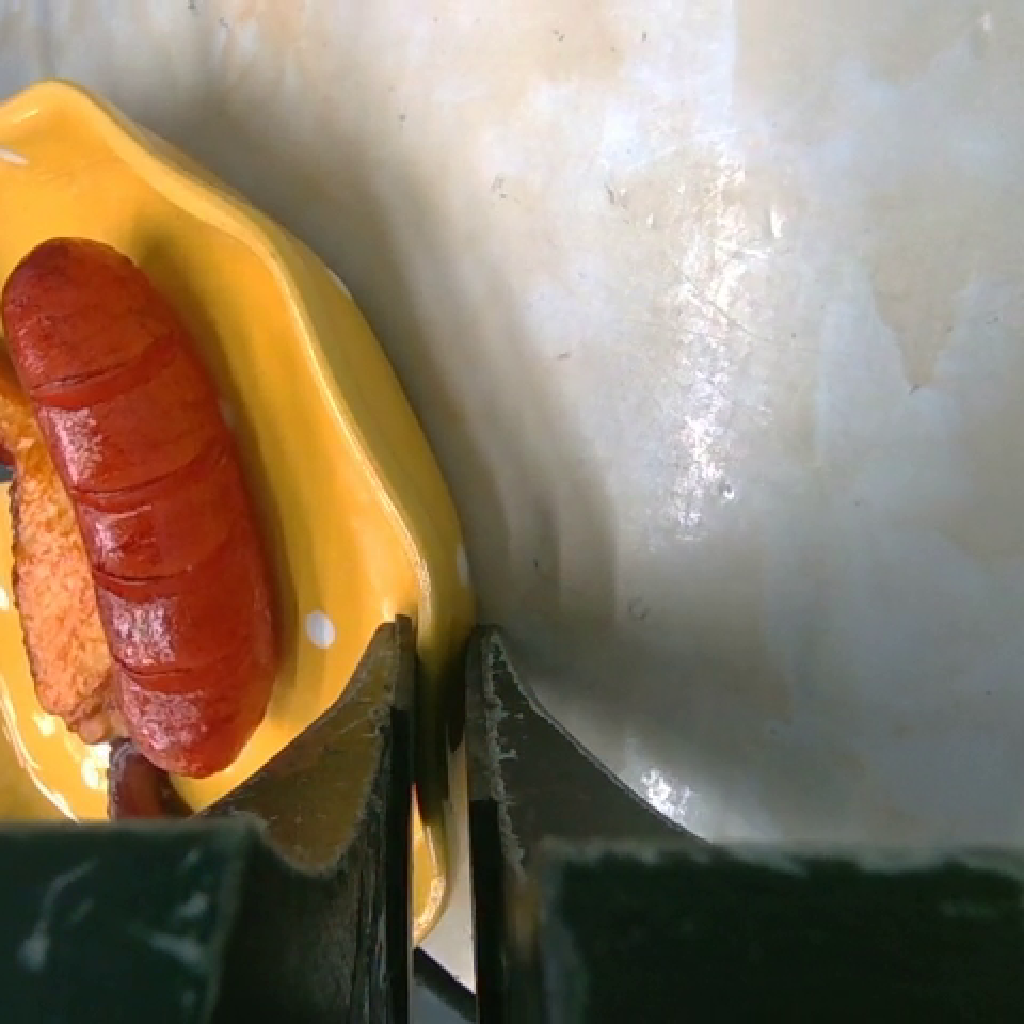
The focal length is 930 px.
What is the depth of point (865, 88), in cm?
9.2
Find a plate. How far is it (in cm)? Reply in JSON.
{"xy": [370, 459], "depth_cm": 12.7}
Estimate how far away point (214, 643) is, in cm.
15.0
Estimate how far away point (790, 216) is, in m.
0.100
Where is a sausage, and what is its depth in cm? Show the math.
Pixel: (135, 491)
Opposite edges: (76, 239), (232, 762)
Apparent size = √((232 − 76)² + (762 − 239)²) = 546 px
True size ≈ 9.1 cm
Distance = focal length × true size / apparent size = 930 × 9.1 / 546 = 15.5 cm
